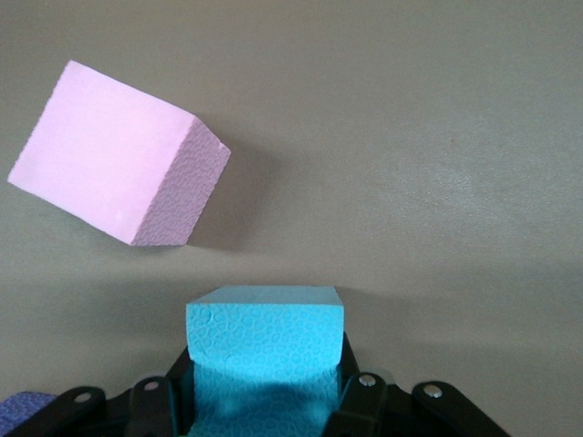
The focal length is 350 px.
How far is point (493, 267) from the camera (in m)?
0.18
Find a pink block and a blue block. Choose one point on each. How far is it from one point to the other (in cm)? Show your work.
Pink block: at (114, 155), depth ≈ 14.4 cm
Blue block: at (266, 343), depth ≈ 12.7 cm
Difference in the image plane ≈ 9.6 cm
Depth difference = 14.4 - 12.7 = 1.7 cm
Straight-line distance = sqrt(difference in the image plane^2 + depth difference^2) = sqrt(9.6^2 + 1.7^2) = 9.7 cm
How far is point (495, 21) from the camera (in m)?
0.19
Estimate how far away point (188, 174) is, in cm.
16.1
